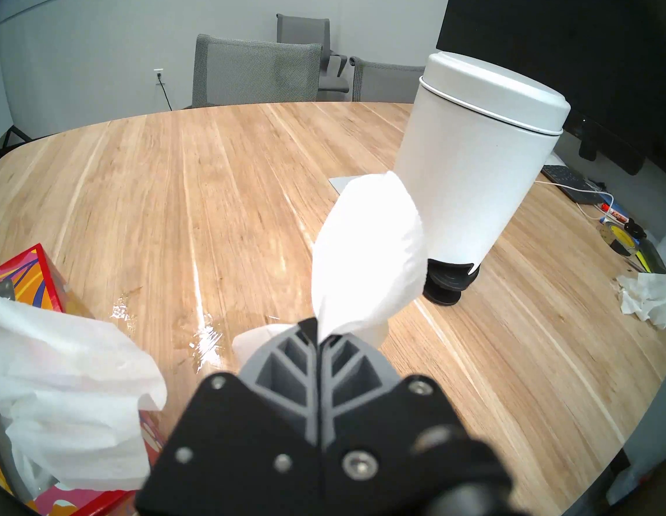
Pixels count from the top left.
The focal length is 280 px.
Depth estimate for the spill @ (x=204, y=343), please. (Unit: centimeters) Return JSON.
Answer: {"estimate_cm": 29.2}
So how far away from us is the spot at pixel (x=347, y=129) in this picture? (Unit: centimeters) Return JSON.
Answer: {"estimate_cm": 78.7}
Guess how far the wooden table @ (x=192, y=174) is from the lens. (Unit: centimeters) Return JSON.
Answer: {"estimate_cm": 51.0}
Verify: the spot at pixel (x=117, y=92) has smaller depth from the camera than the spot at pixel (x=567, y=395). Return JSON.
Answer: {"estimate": false}
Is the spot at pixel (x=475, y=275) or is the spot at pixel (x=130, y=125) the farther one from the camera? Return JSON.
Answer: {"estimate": "spot at pixel (x=130, y=125)"}
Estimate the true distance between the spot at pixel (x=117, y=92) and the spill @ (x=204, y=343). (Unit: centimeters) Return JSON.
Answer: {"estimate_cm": 265.1}
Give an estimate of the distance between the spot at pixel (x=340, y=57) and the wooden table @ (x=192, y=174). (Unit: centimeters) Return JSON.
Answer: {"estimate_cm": 223.3}
